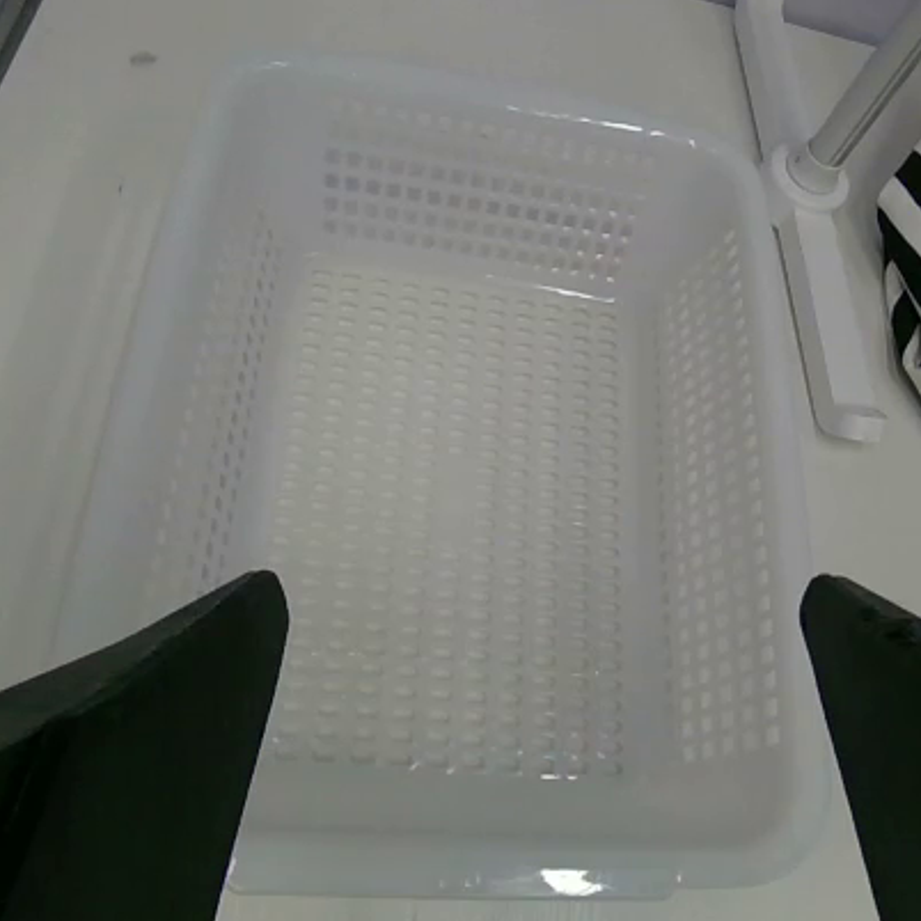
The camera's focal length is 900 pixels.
> how wide is the white perforated basket, more than 0.12 m?
yes
> Checking: how far is the white perforated basket from my camera right now? Round it. Tell me briefly.
The range from the camera to the white perforated basket is 0.47 m.
